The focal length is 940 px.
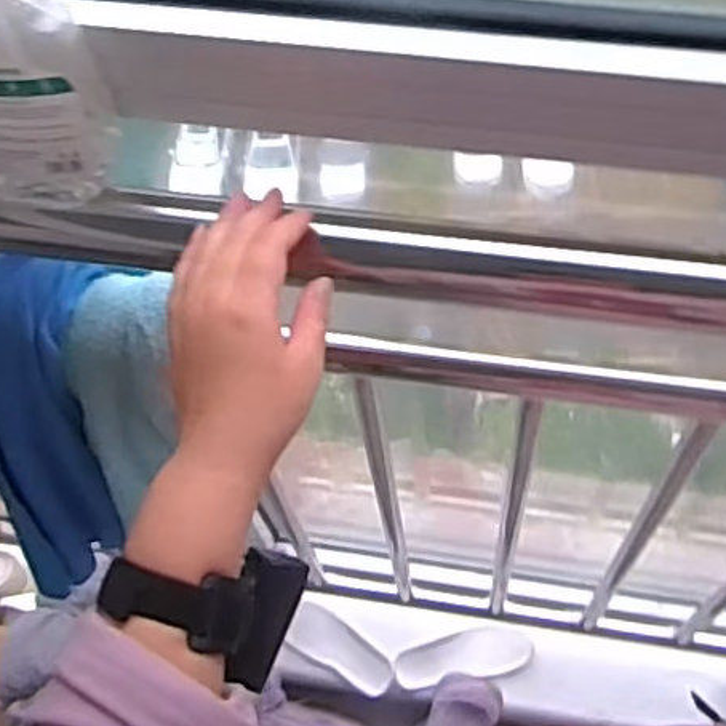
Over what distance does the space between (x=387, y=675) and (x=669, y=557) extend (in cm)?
45.3

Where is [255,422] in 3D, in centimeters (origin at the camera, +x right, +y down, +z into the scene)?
(-5.3, 2.9, 47.1)

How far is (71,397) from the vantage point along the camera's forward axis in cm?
72.2

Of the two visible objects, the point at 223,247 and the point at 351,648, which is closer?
the point at 223,247

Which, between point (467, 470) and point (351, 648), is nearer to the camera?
point (351, 648)

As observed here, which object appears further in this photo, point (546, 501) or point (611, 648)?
point (546, 501)

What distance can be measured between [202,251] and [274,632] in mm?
207

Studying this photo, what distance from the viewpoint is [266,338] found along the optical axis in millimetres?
478

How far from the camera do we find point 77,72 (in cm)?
50.6

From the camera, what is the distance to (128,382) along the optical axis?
2.290ft

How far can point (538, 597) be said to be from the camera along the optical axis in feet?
4.23

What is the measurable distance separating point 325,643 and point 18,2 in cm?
115.1

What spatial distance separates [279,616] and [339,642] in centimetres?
98.3

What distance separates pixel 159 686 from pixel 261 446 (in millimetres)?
117

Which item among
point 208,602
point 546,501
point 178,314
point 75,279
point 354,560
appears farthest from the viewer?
point 546,501

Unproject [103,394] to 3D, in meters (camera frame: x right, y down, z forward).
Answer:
(-0.193, 0.022, 0.711)

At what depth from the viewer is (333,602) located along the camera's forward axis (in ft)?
4.77

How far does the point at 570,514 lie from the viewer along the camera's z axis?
58.28 inches

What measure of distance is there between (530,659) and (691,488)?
352mm

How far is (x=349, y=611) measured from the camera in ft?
4.76

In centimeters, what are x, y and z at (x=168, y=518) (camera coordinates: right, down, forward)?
(-9.3, 7.4, 46.2)

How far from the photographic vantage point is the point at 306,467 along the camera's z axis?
4.820ft

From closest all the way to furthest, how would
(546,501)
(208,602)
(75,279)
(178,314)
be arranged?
(208,602) < (178,314) < (75,279) < (546,501)
